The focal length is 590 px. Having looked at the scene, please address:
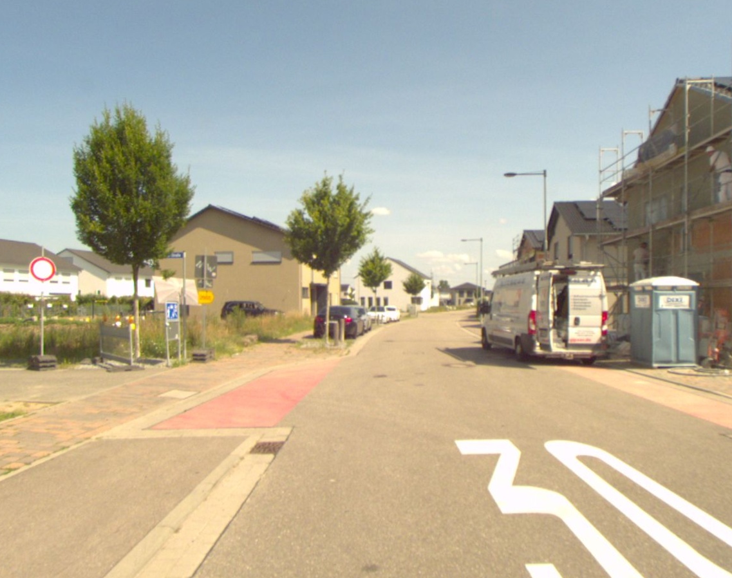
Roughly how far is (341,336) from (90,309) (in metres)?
43.2

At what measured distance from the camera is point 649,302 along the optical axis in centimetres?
1415

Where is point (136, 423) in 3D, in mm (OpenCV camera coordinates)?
(-3397, 1994, 8601)

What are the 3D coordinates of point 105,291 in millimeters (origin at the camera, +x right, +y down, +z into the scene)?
(-35601, 425, 80095)

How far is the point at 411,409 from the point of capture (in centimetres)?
930

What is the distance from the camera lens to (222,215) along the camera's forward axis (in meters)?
44.7

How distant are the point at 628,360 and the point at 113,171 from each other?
1457 centimetres

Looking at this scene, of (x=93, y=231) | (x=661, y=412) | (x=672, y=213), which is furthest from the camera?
(x=672, y=213)

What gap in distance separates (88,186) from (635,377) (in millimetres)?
13901

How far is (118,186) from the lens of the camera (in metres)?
13.9

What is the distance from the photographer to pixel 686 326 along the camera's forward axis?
45.6 feet

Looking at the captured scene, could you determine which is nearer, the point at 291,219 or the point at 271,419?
the point at 271,419

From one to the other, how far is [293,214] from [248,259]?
75.3ft

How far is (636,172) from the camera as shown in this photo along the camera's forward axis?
22.3 metres

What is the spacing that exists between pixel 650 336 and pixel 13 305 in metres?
47.4

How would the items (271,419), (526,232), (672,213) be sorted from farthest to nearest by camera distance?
(526,232)
(672,213)
(271,419)

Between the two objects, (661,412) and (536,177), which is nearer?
(661,412)

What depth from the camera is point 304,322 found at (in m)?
35.1

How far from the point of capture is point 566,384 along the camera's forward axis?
12353mm

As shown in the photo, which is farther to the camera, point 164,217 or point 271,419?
point 164,217

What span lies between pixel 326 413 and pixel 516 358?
323 inches

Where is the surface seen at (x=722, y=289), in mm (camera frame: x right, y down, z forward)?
(9330, 27, 15322)

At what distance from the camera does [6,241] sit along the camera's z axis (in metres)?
69.6
